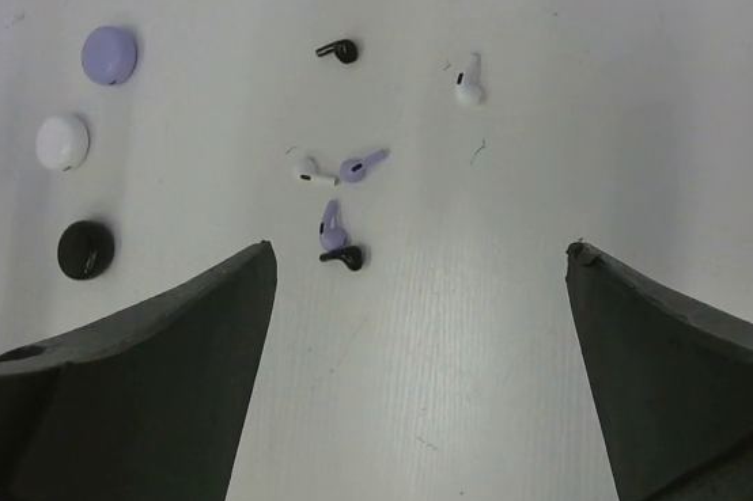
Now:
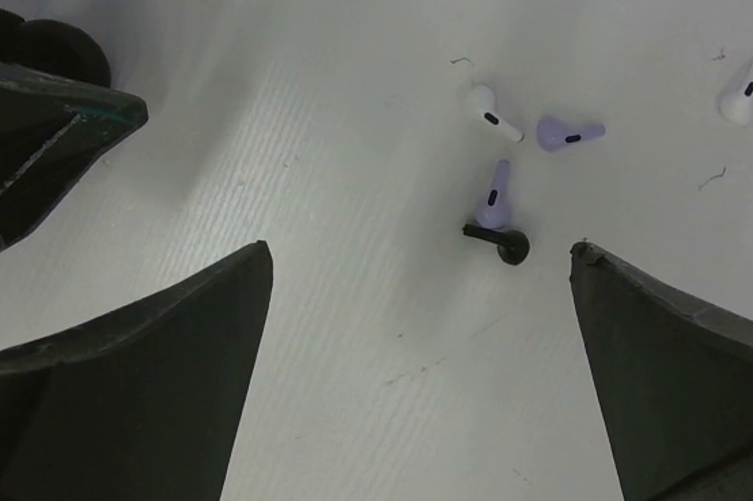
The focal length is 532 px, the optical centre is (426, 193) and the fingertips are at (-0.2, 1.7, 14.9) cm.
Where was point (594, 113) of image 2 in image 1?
[380, 143]
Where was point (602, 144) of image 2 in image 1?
[392, 161]
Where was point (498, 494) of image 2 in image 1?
[412, 463]
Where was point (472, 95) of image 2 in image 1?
[294, 168]
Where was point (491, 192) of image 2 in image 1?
[321, 224]
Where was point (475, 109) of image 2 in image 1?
[296, 176]
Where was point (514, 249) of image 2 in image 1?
[351, 258]
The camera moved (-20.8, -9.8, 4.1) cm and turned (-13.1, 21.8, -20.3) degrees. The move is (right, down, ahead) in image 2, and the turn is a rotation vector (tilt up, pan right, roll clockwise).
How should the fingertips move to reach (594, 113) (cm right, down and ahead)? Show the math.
Match in image 1: (380, 143)
Lens distortion: small
With the camera's turn undone = (380, 143) rotated by (13.1, -21.8, 20.3) degrees = (202, -52)
Shift in x = 202 − 594 = -392 px
Pixels from centre = 202 − 426 = -224 px
Depth = (focal length × move right − pixels from centre × move ahead) / shift = (532 × (-20.8) − (-224) × 4.1) / (-392) = (-11065.6 − (-918.4)) / (-392) = -10147.2 / (-392) = 25.9 cm
Right of the camera = (x − centre x) × depth / focal length = (594 − 426) × 25.9 / 532 = 8.2 cm
Down from the camera = (y − centre y) × depth / focal length = (113 − 193) × 25.9 / 532 = -3.9 cm
From the fingertips = (right, down, depth) − fingertips = (8.2, -3.9, 25.9) − (-0.2, 1.7, 14.9) = (8.4, -5.6, 11.0) cm
Would the fingertips close on that exact spot? no
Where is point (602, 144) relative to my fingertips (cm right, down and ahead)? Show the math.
Match in image 1: (392, 161)
Lens distortion: small
With the camera's turn undone = (392, 161) rotated by (13.1, -21.8, 20.3) degrees = (210, -25)
Shift in x = 210 − 602 = -392 px
Pixels from centre = 210 − 426 = -216 px
Depth = (focal length × move right − pixels from centre × move ahead) / shift = (532 × (-20.8) − (-216) × 4.1) / (-392) = (-11065.6 − (-885.6)) / (-392) = -10180 / (-392) = 26.0 cm
Right of the camera = (x − centre x) × depth / focal length = (602 − 426) × 26.0 / 532 = 8.6 cm
Down from the camera = (y − centre y) × depth / focal length = (144 − 193) × 26.0 / 532 = -2.4 cm
From the fingertips = (right, down, depth) − fingertips = (8.6, -2.4, 26.0) − (-0.2, 1.7, 14.9) = (8.8, -4.1, 11.1) cm
Would the fingertips close on that exact spot? no
